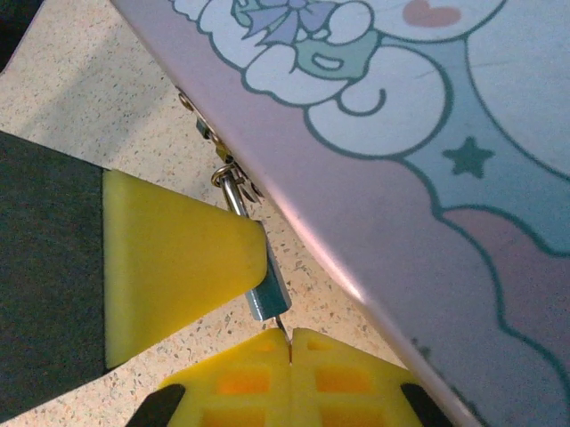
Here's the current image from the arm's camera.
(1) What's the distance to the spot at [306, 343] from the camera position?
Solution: 8.1 cm
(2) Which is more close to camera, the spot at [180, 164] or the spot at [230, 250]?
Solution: The spot at [230, 250]
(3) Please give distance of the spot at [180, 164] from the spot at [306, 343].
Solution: 16.3 cm
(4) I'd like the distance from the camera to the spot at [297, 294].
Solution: 15.5 cm
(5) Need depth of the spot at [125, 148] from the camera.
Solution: 24.6 cm
